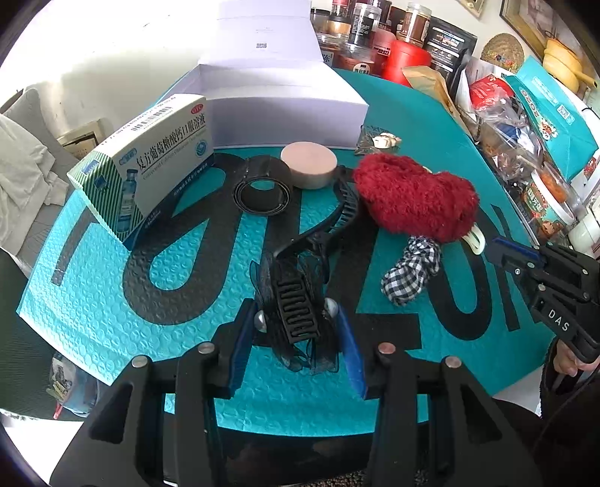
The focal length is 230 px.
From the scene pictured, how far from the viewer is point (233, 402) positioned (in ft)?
0.33

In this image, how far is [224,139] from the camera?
0.22 m

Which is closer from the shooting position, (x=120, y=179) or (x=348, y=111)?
(x=120, y=179)

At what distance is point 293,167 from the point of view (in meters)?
0.18

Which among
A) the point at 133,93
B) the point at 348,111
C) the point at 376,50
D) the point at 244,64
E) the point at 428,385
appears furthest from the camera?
the point at 133,93

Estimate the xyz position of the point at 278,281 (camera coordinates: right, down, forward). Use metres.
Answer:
(-0.009, 0.020, 0.115)

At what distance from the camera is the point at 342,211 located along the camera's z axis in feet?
0.53

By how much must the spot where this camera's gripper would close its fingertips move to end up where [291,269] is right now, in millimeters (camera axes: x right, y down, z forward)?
(-3, -20, -11)

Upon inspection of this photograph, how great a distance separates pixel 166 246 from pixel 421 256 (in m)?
0.18

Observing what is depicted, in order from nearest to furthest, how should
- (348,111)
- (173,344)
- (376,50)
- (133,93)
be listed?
(173,344) → (348,111) → (376,50) → (133,93)

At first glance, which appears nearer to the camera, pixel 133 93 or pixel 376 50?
pixel 376 50

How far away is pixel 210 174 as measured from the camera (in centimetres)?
20.0

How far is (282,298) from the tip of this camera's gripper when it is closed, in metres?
0.02

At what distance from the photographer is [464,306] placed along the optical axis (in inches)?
5.78

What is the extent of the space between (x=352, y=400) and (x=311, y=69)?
0.47 meters

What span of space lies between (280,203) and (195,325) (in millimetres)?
106

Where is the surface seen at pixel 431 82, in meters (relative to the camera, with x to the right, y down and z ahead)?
(0.287, -0.338, 0.341)

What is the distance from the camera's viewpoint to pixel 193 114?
0.15 metres

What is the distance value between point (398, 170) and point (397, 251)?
0.06m

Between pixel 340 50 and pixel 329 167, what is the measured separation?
1.335 feet

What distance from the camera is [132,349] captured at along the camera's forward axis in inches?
4.20

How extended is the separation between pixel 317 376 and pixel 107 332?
0.464 ft

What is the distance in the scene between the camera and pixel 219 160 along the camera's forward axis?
0.704 feet

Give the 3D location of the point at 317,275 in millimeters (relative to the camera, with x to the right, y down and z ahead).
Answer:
(11, 18, 121)

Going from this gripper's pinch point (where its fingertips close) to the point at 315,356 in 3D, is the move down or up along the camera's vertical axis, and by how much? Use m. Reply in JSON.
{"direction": "down", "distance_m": 0.021}

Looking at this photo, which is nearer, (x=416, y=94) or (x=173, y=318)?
(x=173, y=318)

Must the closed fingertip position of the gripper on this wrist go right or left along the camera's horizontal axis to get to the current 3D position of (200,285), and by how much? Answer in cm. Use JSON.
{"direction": "left", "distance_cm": 6.3}
